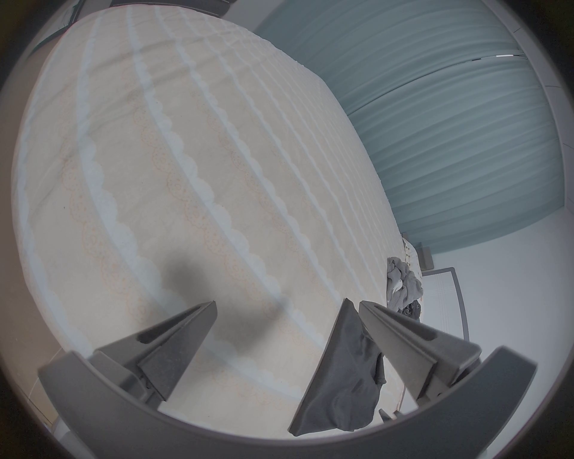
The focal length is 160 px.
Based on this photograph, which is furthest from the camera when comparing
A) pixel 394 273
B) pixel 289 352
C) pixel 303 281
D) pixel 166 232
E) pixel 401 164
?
pixel 401 164

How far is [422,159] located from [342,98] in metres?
0.896

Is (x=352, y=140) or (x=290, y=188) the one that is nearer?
(x=290, y=188)

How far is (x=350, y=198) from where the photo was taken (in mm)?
394

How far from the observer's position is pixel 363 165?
0.700 metres

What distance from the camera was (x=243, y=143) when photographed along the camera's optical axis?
0.581 feet

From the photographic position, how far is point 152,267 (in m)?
0.086

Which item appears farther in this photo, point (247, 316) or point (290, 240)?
point (290, 240)

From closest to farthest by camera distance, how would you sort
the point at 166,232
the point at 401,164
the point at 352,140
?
1. the point at 166,232
2. the point at 352,140
3. the point at 401,164

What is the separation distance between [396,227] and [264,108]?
4.148ft

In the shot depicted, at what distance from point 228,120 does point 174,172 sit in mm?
109

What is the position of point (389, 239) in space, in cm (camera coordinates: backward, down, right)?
(-69.8, 4.8, 52.4)

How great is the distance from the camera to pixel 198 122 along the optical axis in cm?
13.7

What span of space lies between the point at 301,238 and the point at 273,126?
0.632 feet

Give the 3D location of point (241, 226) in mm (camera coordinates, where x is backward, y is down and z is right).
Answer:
(-149, -3, -44)

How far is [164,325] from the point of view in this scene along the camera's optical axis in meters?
0.053

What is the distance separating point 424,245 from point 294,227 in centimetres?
196.9

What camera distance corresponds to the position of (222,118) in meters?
0.162

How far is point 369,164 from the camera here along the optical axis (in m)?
0.878

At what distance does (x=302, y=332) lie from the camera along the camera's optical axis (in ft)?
0.550

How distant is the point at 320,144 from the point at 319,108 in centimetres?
25.9

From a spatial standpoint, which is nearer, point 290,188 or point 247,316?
point 247,316

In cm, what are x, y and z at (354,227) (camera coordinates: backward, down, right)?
(-35.9, -0.6, 16.6)
